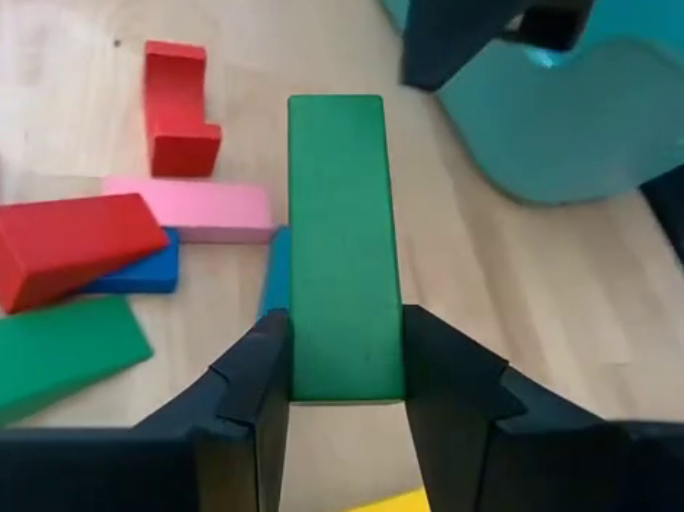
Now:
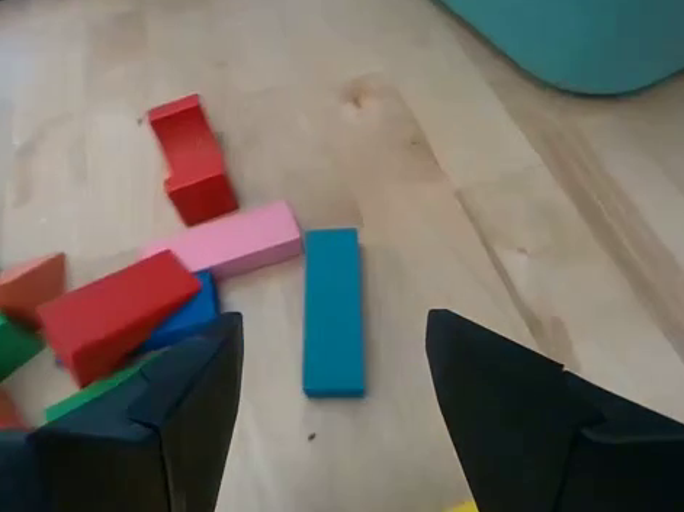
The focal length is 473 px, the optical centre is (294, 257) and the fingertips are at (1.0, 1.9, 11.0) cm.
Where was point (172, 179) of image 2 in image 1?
[159, 123]
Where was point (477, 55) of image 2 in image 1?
[440, 135]
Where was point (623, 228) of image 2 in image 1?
[511, 309]
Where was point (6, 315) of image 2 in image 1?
out of view
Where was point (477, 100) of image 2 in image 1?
[432, 169]
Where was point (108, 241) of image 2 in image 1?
[55, 158]
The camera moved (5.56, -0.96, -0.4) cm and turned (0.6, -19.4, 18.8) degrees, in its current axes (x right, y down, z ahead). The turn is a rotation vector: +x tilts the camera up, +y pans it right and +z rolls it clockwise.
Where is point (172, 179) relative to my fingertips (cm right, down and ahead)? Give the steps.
Same point in image 1: (159, 123)
Lens distortion: small
Corrected for the turn = (159, 123) rotated by (-0.6, 19.4, -18.8) degrees = (287, 157)
Parallax in x = 287 - 172 = 115 px
Pixels from centre = 287 - 294 = -7 px
Depth = (focal length * move right - pixels from centre * move ahead) / parallax = (473 * 5.56 - (-7) * (-0.4)) / 115 = (2629.88 - 2.8) / 115 = 2627.08 / 115 = 22.8 cm
Right of the camera = (x - centre x) * depth / focal length = (172 - 294) * 22.8 / 473 = -5.9 cm
Down from the camera = (y - centre y) * depth / focal length = (179 - 257) * 22.8 / 473 = -3.8 cm
Offset = (right, down, depth) - fingertips = (-5.9, -3.8, 22.8) - (1.0, 1.9, 11.0) = (-6.9, -5.7, 11.8) cm
Would closing now pinch that exact spot? no
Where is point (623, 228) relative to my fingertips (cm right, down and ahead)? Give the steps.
Same point in image 1: (511, 309)
Lens distortion: small
Corrected for the turn = (511, 309) rotated by (-0.6, 19.4, -18.8) degrees = (757, 205)
Parallax in x = 757 - 623 = 134 px
Pixels from centre = 757 - 294 = 463 px
Depth = (focal length * move right - pixels from centre * move ahead) / parallax = (473 * 5.56 - 463 * (-0.4)) / 134 = (2629.88 - (-185.2)) / 134 = 2815.08 / 134 = 21.0 cm
Right of the camera ~ 14.8 cm
Down from the camera ~ -1.3 cm
Offset = (right, down, depth) - fingertips = (14.8, -1.3, 21.0) - (1.0, 1.9, 11.0) = (13.8, -3.2, 10.0) cm
Would closing now pinch that exact spot? no
